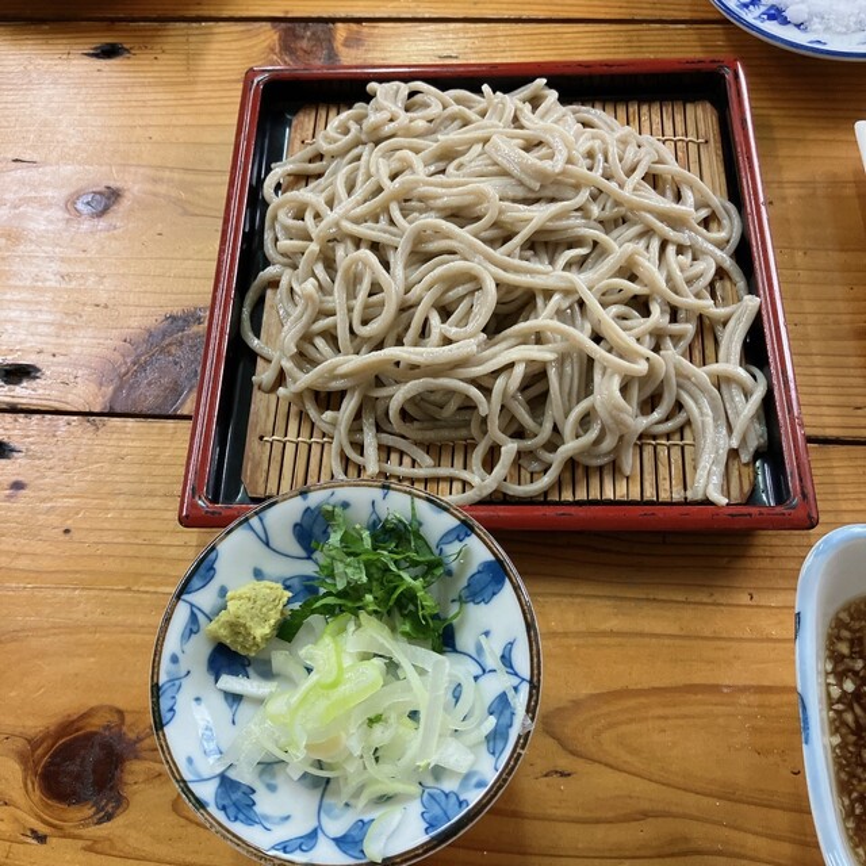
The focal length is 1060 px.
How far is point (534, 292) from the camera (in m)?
0.443
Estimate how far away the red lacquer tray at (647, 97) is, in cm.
46.1
